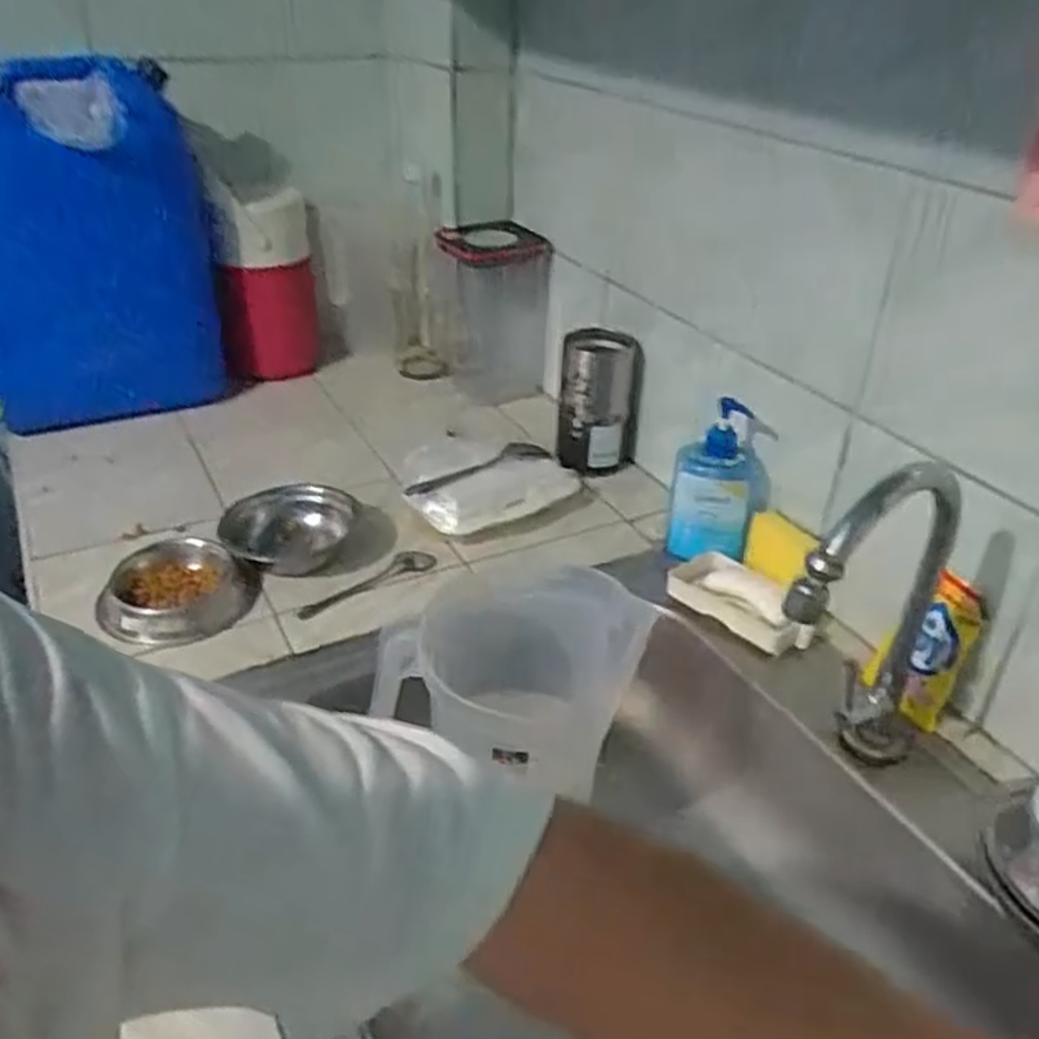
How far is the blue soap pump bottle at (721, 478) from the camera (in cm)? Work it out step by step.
Endpoints: (724, 396), (704, 554)
True size ≈ 15.7 cm
Size in pixels = √((724 - 704)² + (554 - 396)²) = 159 px
Focal length ≈ 910 px
Distance = focal length × true size / size in pixels = 910 × 15.7 / 159 = 89.9 cm
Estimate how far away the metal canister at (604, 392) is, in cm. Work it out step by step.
Endpoints: (604, 328), (592, 475)
True size ≈ 17.1 cm
Size in pixels = √((604 - 592)² + (475 - 328)²) = 147 px
Distance = focal length × true size / size in pixels = 910 × 17.1 / 147 = 105.9 cm
